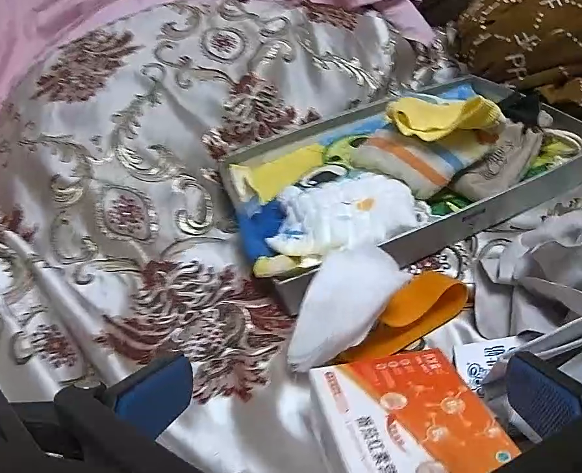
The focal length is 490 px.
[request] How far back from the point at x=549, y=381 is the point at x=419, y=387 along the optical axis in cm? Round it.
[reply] 12 centimeters
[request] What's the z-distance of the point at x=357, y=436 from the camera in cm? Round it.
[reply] 19 centimeters
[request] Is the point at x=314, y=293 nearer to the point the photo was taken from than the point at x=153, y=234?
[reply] Yes
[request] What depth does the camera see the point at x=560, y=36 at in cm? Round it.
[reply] 46 centimeters
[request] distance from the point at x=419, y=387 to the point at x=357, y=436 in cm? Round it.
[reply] 4 centimeters
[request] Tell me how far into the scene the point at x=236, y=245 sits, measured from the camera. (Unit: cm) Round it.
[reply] 42 centimeters
